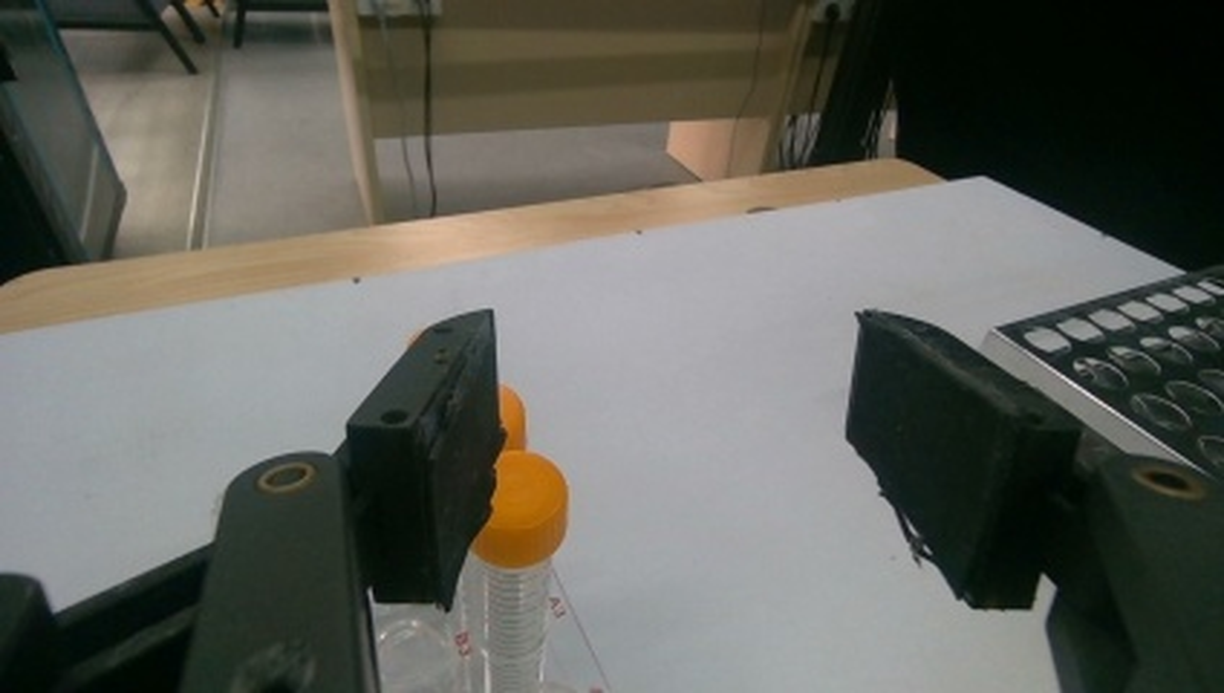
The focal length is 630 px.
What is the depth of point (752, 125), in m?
1.798
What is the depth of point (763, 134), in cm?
179.5
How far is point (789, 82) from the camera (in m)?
1.709
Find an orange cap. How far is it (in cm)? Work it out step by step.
Pixel: (521, 538)
Edge pixels: (511, 567), (543, 456)
Apparent size = sqrt((543 - 511)^2 + (567 - 456)^2) = 116 px
Real size: about 2.2 cm
Distance = focal length * real size / apparent size = 630 * 2.2 / 116 = 11.9 cm
